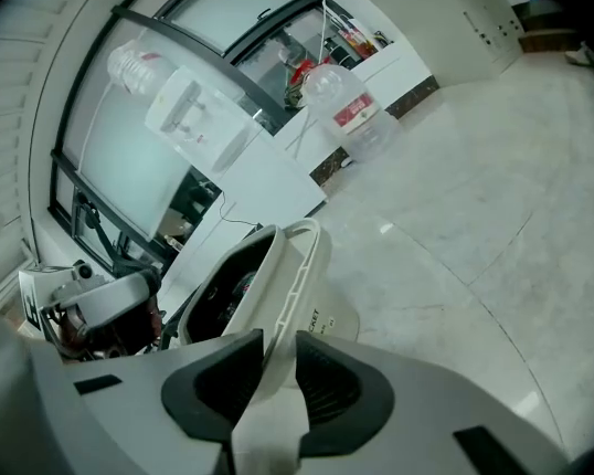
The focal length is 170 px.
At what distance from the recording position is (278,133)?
0.820m

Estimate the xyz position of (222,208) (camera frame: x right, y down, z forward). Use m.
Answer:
(-0.466, -0.190, 0.977)

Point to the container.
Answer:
[285,282]

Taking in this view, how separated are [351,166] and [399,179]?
0.403 m

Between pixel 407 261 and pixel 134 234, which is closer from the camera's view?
pixel 407 261

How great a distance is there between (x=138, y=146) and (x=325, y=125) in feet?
4.868

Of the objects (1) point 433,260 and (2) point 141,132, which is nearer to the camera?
(1) point 433,260

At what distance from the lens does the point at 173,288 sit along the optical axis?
1.242m

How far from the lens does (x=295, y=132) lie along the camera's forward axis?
0.820 meters

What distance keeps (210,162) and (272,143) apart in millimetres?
263

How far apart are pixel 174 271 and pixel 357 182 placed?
57.74 inches

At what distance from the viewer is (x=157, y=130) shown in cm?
48.7

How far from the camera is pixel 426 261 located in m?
0.255

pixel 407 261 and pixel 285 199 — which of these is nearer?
pixel 407 261

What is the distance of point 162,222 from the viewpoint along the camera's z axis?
1327mm

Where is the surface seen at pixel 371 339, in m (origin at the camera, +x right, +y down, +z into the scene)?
(0.122, 0.159, 0.228)

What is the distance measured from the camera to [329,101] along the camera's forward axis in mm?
580

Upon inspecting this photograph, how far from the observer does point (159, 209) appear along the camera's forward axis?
1.237 metres
